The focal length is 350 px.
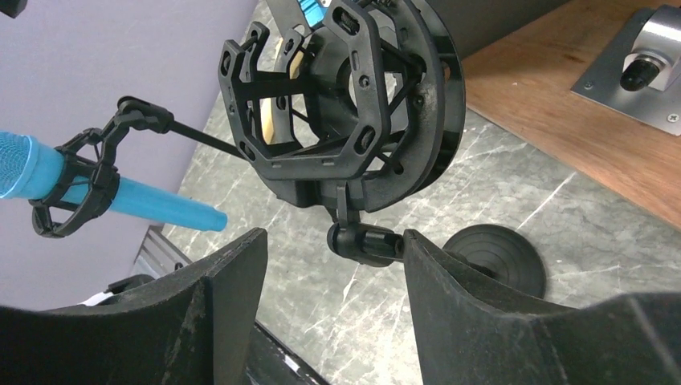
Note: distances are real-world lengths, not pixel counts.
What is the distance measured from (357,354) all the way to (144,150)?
0.611 meters

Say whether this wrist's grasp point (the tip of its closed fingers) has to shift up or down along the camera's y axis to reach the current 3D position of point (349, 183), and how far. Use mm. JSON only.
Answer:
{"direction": "up", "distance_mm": 22}

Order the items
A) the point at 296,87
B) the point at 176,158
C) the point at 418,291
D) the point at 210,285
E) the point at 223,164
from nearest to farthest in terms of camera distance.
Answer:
1. the point at 210,285
2. the point at 418,291
3. the point at 296,87
4. the point at 223,164
5. the point at 176,158

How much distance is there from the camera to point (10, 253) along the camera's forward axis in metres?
0.621

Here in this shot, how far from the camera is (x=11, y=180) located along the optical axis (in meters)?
0.245

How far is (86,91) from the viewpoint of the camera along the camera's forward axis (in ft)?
2.079

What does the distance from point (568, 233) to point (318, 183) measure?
0.294 m

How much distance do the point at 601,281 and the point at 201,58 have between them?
0.812m

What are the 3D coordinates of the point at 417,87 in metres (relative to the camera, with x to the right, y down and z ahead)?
(0.024, -0.035, 0.119)

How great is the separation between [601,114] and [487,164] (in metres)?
0.116

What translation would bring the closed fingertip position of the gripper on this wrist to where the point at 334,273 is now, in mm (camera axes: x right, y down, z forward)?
(-11, 95, 334)

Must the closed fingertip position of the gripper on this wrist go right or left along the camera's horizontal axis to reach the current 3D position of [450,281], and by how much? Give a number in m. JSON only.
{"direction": "right", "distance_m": 0.031}

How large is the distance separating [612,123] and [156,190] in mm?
451

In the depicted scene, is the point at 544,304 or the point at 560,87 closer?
the point at 544,304

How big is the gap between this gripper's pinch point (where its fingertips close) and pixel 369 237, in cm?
1.8

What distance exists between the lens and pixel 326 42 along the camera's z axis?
0.587 ft

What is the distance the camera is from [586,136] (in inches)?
13.39

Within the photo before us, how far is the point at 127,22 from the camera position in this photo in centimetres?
65.0

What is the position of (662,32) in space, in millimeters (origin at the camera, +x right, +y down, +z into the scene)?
(244, -123, 268)

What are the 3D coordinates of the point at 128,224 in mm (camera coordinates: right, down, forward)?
(-481, 73, 760)

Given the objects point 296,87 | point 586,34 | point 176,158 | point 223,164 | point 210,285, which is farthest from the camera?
point 176,158

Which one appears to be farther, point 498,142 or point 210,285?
point 498,142

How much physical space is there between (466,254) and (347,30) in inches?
12.19

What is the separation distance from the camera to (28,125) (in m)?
0.588

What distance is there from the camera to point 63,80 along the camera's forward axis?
0.605m

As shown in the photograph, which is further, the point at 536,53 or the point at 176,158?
the point at 176,158

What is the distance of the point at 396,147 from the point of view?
12.7 centimetres
